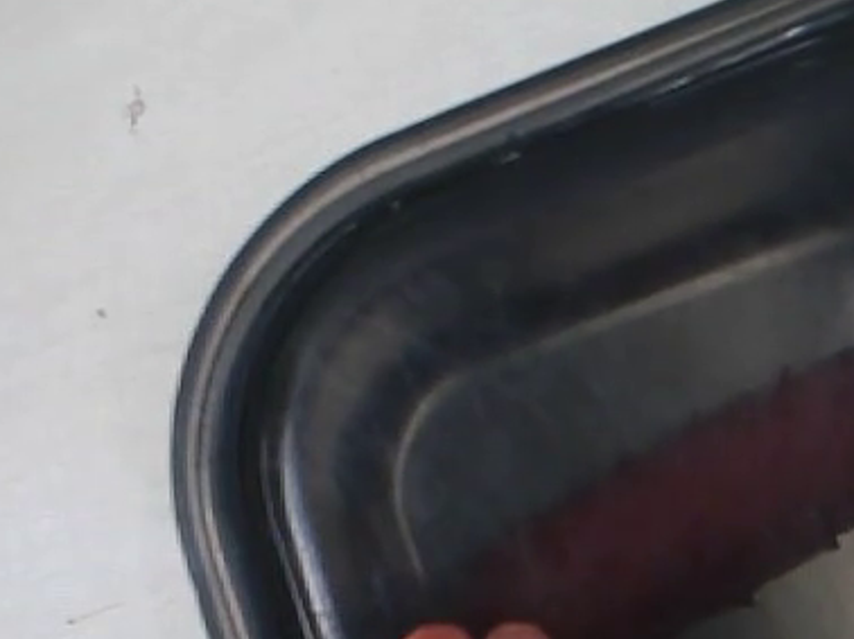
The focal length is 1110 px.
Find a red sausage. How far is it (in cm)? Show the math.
Location: (719, 497)
Endpoints: (676, 430), (770, 578)
Span in the image = sqrt((770 - 676)^2 + (578 - 430)^2) = 175 px
Physical span ≈ 2.6 cm
Distance from the camera = focal length * physical span / span in the image = 1110 * 2.6 / 175 = 16.5 cm
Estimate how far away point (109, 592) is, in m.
0.179
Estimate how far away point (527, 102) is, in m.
0.171
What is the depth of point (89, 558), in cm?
18.0
